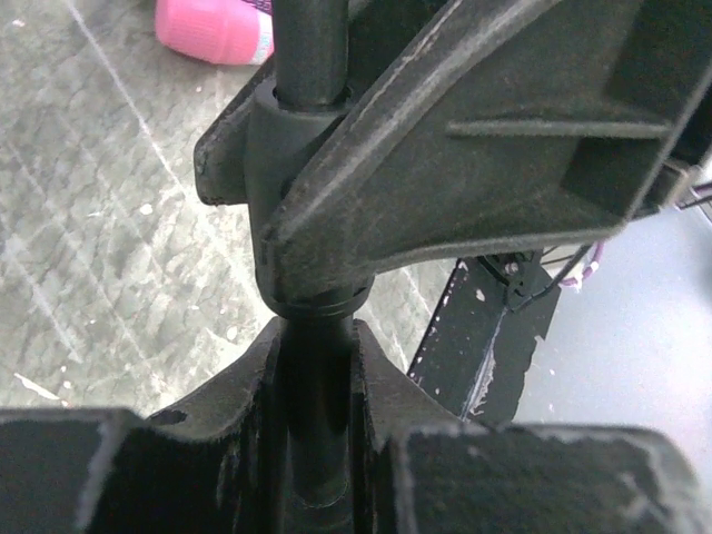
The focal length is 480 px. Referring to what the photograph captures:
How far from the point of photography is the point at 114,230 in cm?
28.4

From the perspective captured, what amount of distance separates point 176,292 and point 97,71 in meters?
0.149

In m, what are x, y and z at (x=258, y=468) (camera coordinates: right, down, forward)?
(-0.015, 0.031, 0.072)

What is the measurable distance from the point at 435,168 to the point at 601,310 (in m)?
0.530

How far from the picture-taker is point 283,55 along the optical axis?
0.231 ft

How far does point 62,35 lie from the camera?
0.292m

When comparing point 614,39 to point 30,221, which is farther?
point 30,221

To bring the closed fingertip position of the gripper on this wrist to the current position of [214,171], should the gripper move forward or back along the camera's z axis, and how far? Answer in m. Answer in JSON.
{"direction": "back", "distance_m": 0.062}

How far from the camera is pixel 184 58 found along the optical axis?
0.332 m

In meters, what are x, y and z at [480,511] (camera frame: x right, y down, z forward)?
(0.008, 0.016, 0.031)

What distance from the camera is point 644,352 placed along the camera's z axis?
56.7 centimetres

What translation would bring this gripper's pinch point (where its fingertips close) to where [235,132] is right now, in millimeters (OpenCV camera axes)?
(-11, -42, -65)

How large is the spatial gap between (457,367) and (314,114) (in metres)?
0.362

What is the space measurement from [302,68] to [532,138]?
4.3 cm

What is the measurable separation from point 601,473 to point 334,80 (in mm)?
60

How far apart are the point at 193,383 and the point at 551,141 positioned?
259mm

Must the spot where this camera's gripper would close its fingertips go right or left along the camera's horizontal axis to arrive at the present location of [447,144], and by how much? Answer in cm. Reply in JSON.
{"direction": "right", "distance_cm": 2.4}

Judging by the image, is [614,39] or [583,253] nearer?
[614,39]

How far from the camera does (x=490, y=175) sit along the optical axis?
8.7 cm

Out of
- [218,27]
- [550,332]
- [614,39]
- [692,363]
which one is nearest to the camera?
[614,39]

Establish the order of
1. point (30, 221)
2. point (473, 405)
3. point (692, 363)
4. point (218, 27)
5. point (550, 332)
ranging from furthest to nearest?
point (692, 363) → point (550, 332) → point (473, 405) → point (218, 27) → point (30, 221)

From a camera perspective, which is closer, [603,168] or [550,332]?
[603,168]

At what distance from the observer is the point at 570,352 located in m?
0.490

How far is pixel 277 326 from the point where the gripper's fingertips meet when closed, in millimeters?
25

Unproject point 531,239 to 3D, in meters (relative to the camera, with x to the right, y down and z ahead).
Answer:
(0.034, -0.005, 0.095)

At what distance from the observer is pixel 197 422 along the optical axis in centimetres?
7.0

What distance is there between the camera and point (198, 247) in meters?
0.310
